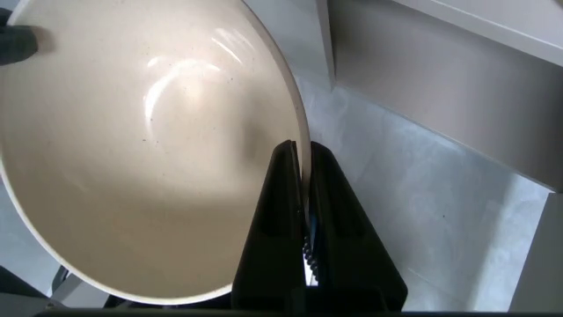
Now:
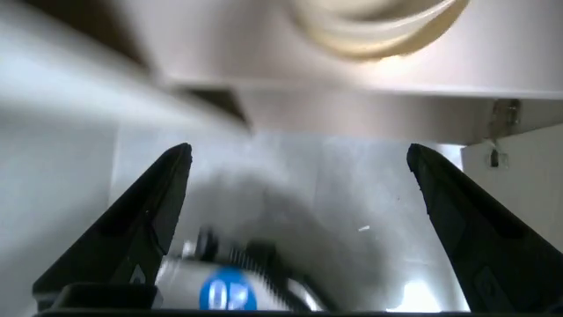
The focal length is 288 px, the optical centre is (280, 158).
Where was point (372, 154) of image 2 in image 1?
[437, 161]
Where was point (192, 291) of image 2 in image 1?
hidden
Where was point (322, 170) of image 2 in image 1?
[378, 156]
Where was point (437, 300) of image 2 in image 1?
out of view
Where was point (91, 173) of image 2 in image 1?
hidden
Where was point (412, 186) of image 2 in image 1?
[463, 209]
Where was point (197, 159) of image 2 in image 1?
hidden
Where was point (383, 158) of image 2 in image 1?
[448, 169]
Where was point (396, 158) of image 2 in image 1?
[460, 175]
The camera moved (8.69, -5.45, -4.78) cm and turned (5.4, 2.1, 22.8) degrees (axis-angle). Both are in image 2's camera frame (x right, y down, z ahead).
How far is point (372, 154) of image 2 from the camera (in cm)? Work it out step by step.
Same point in image 1: (437, 161)
Lens distortion: small
Corrected for the turn = (437, 161) rotated by (-5.4, -2.1, -22.8) degrees = (418, 129)
Parallax in x = 418 - 372 = 46 px
Pixels from centre = 418 - 280 = 138 px
Depth = (focal length * move right - pixels from centre * move ahead) / parallax = (288 * 8.69 - 138 * (-4.78)) / 46 = (2502.72 - (-659.64)) / 46 = 3162.36 / 46 = 68.7 cm
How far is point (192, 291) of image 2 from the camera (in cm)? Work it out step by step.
Same point in image 1: hidden, so can't triangulate
Estimated depth: about 48.7 cm
